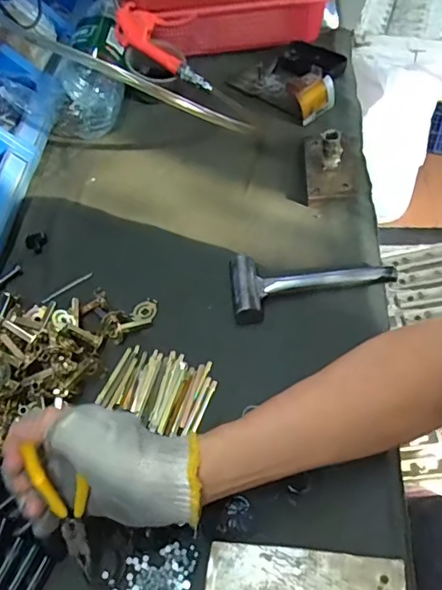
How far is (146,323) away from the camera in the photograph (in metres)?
0.566

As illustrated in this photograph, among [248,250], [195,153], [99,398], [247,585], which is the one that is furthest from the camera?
[195,153]

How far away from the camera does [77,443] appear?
33.4cm

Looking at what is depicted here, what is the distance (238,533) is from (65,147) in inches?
24.11

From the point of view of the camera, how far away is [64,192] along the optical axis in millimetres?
734

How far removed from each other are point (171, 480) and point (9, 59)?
685mm

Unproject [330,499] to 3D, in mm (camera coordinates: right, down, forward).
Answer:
(95, 178, 438)

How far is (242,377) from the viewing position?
51.5cm

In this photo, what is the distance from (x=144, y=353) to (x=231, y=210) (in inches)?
9.15

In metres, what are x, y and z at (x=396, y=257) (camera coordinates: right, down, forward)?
(0.374, -0.080, 1.085)

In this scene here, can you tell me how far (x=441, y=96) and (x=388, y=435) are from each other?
4.794ft

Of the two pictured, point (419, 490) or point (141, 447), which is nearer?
point (141, 447)

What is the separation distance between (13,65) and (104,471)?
65.6 cm

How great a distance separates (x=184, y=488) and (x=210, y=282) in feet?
0.919

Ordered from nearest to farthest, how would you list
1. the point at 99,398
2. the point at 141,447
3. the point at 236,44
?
1. the point at 141,447
2. the point at 99,398
3. the point at 236,44

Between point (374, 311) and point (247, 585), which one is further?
point (374, 311)

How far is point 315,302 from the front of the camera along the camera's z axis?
54.4 centimetres

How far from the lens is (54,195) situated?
736mm

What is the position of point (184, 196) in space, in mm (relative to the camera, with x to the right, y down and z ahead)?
(-49, -131, 675)

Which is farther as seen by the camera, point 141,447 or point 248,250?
point 248,250

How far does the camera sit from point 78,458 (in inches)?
13.18

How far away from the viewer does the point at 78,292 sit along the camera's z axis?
610 mm

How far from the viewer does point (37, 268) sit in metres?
0.641
